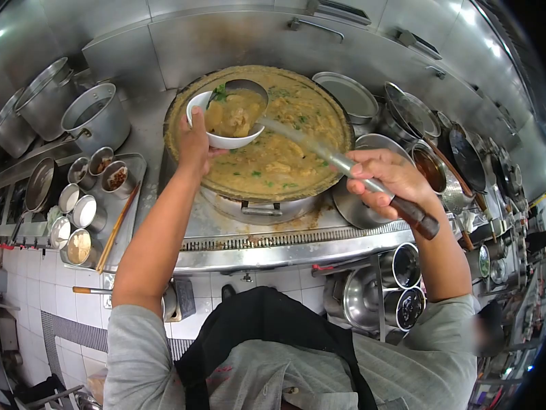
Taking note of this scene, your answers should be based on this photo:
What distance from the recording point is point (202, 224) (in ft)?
2.232

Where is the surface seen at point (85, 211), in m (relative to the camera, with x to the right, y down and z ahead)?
(-0.630, 0.017, 0.498)

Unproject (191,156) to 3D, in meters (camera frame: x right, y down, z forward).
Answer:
(-0.136, -0.083, 0.327)

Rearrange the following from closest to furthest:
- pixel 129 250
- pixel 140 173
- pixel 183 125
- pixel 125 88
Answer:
pixel 129 250, pixel 183 125, pixel 140 173, pixel 125 88

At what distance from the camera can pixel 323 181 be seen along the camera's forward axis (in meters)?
0.515

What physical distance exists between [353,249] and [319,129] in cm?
39.5

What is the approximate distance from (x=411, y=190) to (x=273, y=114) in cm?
48.8

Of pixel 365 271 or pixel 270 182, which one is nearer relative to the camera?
pixel 270 182

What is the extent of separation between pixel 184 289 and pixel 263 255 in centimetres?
65.6

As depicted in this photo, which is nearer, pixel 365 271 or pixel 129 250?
pixel 129 250

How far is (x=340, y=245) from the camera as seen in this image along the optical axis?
0.648 meters

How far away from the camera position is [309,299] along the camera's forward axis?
1191mm

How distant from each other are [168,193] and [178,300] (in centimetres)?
80.7

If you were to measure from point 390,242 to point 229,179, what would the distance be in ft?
2.040

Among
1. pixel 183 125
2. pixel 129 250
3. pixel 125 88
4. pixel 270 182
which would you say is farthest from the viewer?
pixel 125 88

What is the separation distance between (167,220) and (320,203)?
57.6 cm

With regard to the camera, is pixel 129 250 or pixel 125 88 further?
pixel 125 88

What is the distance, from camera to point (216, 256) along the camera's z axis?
59.5 centimetres

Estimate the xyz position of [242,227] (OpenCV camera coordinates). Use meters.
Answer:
(-0.100, 0.074, 0.688)

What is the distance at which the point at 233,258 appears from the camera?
60.9 centimetres

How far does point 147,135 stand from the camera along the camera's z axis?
0.736 metres

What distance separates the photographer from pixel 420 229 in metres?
0.205

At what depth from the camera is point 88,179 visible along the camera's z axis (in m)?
0.555
